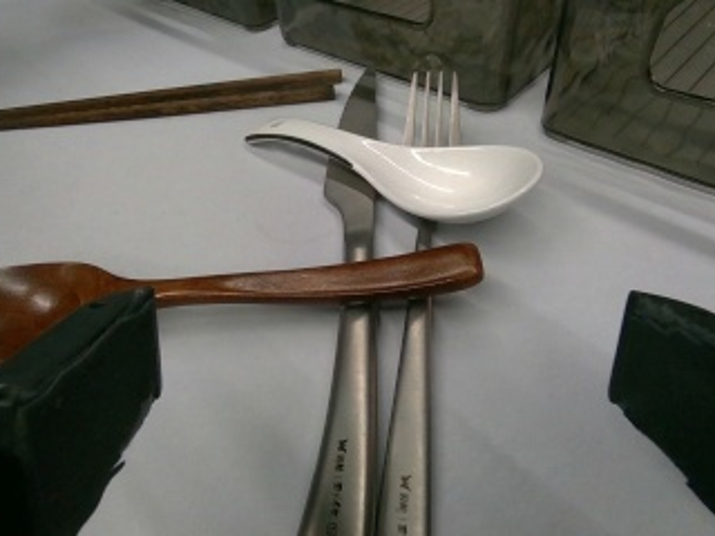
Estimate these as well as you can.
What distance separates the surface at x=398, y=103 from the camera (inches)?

The depth is 9.0 in.

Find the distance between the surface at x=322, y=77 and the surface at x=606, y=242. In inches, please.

Best guess: 6.2 in.

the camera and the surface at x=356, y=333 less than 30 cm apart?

Yes

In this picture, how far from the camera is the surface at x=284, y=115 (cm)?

It's roughly 23.6 cm from the lens.

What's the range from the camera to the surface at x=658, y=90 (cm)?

The camera is 16.6 cm from the surface at x=658, y=90.

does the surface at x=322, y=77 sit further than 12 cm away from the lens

Yes

